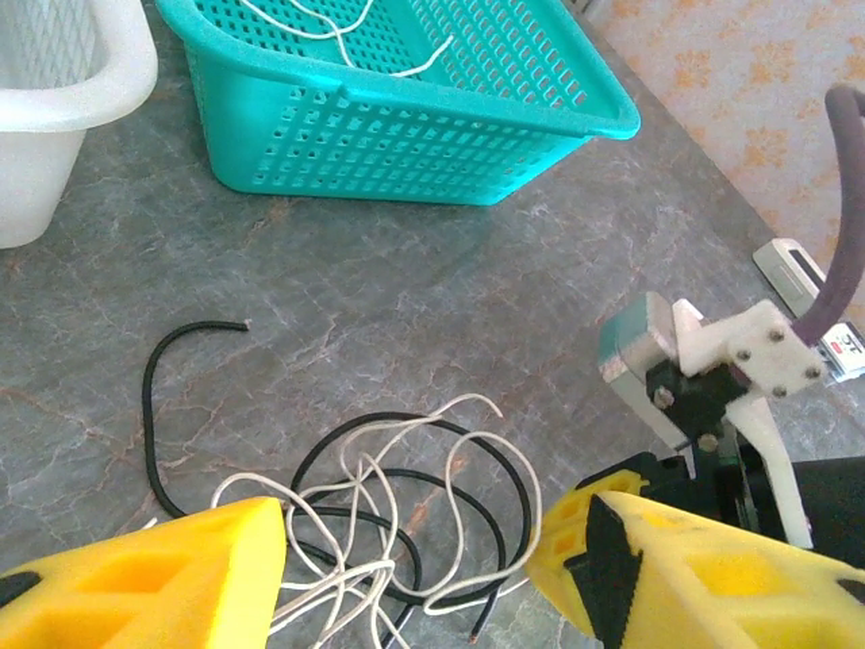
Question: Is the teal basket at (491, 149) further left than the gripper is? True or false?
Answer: False.

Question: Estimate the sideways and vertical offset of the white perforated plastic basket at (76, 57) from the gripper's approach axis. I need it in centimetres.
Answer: To center the white perforated plastic basket at (76, 57) on the tool axis, the gripper moves 13 centimetres left and 8 centimetres up.

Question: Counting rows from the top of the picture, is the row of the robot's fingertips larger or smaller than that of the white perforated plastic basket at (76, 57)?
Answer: The row number is larger for the robot's fingertips.

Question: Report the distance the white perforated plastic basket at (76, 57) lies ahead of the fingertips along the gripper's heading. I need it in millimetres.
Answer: Roughly 144 millimetres ahead of the tips.

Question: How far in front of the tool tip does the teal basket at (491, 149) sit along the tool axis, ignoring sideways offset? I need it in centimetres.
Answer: About 24 centimetres along the axis.

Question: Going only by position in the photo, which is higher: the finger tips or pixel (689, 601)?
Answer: In the photo, the finger tips appear higher than pixel (689, 601).

